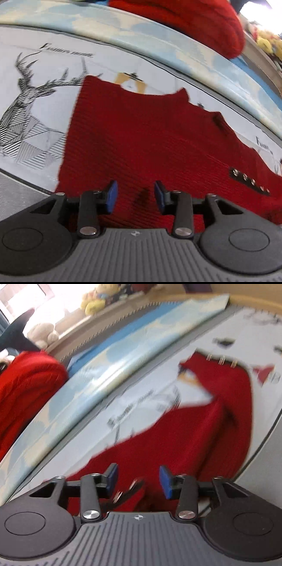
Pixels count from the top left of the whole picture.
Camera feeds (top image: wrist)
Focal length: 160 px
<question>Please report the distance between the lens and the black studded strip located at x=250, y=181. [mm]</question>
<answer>289 mm</answer>
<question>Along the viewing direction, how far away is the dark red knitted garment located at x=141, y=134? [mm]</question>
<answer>223 mm</answer>
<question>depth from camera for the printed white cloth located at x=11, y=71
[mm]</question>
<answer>207 mm</answer>
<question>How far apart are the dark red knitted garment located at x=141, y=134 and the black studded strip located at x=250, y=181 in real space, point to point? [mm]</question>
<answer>267 mm</answer>
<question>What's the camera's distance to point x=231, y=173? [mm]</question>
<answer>270 mm</answer>
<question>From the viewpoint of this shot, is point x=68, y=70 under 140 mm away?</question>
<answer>no</answer>
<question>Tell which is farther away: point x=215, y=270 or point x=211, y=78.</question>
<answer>point x=211, y=78</answer>
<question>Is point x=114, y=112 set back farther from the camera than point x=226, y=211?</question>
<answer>yes</answer>
